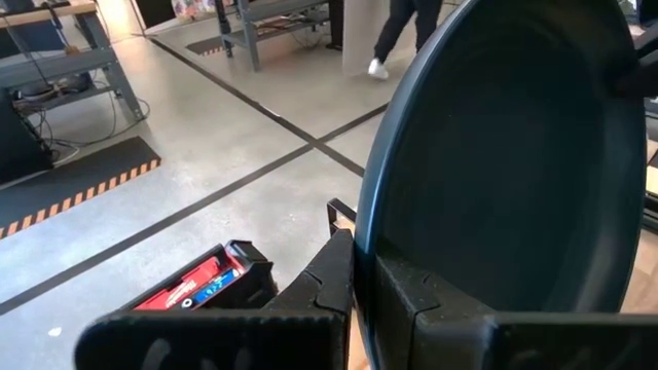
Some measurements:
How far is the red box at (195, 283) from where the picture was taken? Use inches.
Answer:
39.9
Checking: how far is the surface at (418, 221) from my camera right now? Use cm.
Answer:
13.1
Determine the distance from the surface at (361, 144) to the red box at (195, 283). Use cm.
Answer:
153.7
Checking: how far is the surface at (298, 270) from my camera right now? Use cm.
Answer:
151.9
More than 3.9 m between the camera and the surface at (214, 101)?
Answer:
no
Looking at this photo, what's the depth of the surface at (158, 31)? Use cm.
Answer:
460.0
